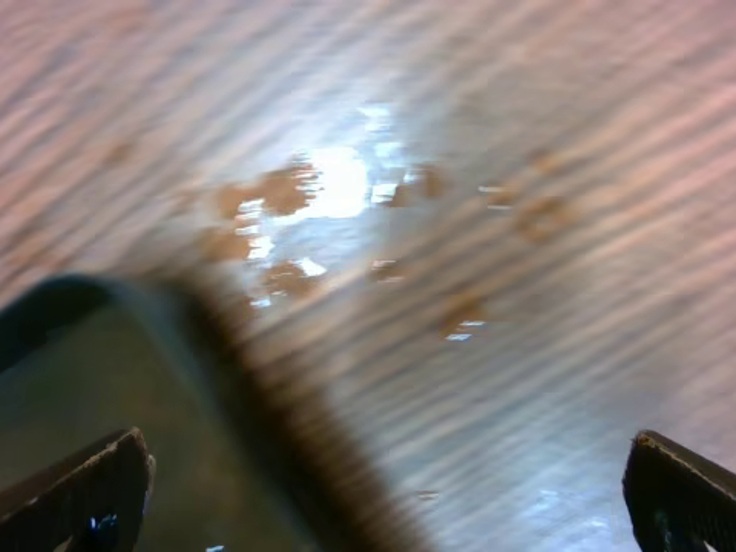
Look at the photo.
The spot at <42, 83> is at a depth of 178 millimetres.
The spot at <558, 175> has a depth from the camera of 170 millimetres.
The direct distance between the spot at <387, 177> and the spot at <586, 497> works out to 141 millimetres.
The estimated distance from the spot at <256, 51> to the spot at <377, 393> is 129 millimetres.
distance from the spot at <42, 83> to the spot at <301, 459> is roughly 165 millimetres
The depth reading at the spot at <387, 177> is 174 millimetres.
